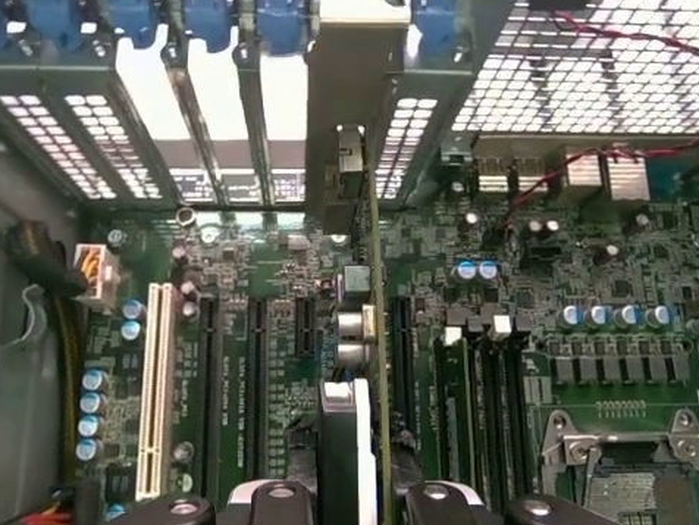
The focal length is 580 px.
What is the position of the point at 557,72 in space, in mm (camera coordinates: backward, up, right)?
(-203, 65, 71)

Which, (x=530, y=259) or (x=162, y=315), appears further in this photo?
(x=530, y=259)

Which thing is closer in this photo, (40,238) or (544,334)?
(40,238)

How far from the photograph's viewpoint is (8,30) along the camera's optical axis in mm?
156

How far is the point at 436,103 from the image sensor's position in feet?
0.597

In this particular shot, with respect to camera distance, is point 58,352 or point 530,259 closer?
point 58,352

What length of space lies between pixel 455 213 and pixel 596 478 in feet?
0.419

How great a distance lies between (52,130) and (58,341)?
0.299 feet

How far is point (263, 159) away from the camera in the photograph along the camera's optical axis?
22.0cm

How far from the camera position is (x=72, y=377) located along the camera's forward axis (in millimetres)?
232

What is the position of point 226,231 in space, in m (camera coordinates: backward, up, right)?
(-0.261, 0.014, -0.056)

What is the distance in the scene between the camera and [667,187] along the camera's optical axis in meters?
0.281

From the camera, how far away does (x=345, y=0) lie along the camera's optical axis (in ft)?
0.423

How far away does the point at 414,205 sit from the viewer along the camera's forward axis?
0.270 m

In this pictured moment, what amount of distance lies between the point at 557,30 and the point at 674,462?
18.5cm

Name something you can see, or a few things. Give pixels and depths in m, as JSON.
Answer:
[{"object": "gpu", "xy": [351, 425], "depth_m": 0.122}, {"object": "motherboard", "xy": [585, 280], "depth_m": 0.268}]

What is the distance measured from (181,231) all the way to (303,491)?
17.5cm

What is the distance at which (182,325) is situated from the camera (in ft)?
0.806
